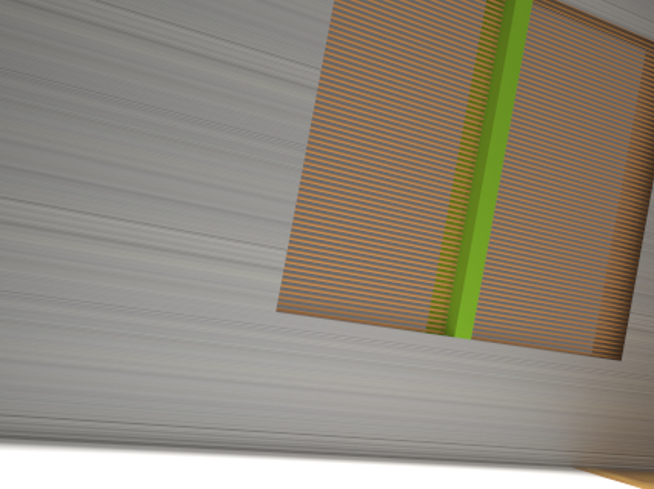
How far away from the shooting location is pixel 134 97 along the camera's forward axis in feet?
18.9

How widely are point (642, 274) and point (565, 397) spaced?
966mm

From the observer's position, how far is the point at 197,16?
5.92m

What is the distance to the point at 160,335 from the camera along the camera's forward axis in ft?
19.7

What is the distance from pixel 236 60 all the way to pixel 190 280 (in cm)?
101

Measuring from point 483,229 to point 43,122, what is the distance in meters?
2.75

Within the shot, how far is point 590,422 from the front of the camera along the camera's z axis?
26.8 ft

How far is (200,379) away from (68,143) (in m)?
1.28

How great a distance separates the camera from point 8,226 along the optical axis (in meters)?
5.44

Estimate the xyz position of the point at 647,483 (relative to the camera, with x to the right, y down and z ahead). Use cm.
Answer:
(187, 140, 801)

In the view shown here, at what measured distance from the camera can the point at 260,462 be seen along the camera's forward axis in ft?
20.2

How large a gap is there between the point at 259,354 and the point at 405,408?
3.48 feet

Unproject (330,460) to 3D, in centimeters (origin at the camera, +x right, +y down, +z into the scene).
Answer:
(1, 104, 660)

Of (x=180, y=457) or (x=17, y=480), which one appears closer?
(x=17, y=480)

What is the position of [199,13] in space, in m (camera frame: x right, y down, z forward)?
(-0.56, -1.02, 5.93)

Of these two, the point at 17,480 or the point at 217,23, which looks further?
the point at 217,23

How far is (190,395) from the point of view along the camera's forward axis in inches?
242

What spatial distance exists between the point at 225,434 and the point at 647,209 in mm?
3630

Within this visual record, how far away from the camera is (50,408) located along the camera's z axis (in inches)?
223

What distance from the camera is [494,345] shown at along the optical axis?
7509 millimetres
